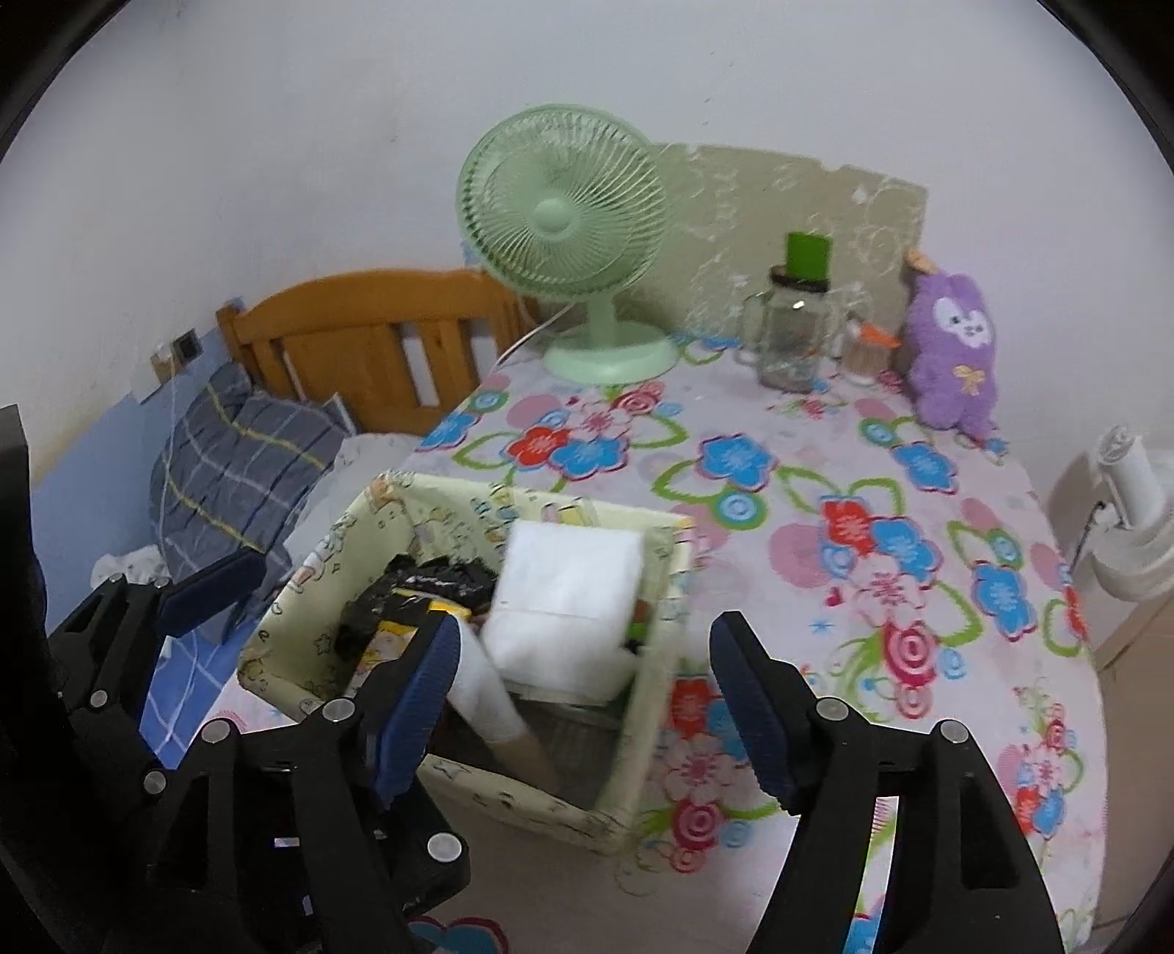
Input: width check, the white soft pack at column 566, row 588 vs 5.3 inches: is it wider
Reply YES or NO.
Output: NO
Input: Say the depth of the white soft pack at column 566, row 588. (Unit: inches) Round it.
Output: 8 inches
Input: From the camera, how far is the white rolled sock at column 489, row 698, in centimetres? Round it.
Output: 18 centimetres
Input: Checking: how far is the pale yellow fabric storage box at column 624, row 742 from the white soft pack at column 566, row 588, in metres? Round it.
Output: 0.08 metres
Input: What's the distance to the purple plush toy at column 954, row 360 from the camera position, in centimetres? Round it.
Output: 38 centimetres
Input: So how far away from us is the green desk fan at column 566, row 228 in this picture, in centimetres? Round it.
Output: 36 centimetres
